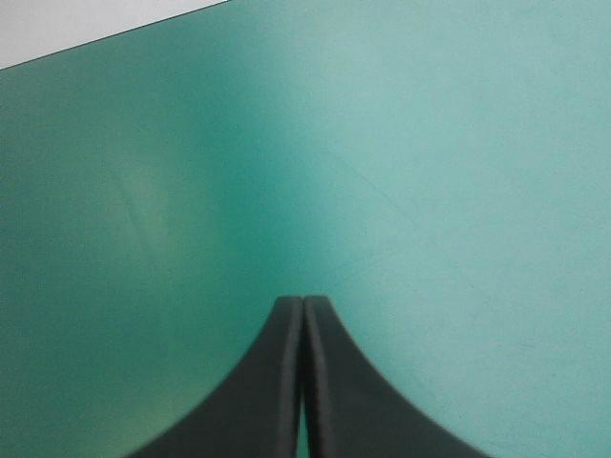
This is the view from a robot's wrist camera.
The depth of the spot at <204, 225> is 17 inches.
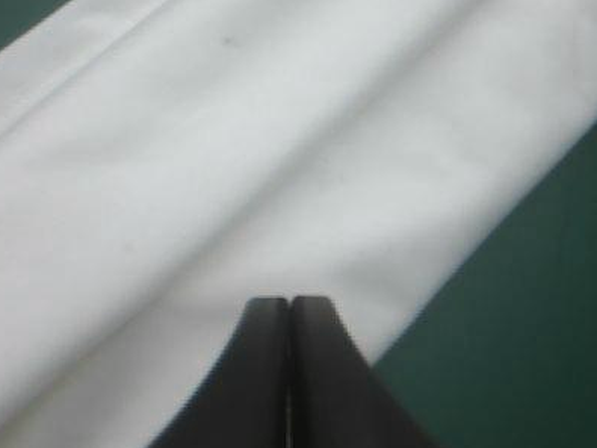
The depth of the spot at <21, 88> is 8 inches.
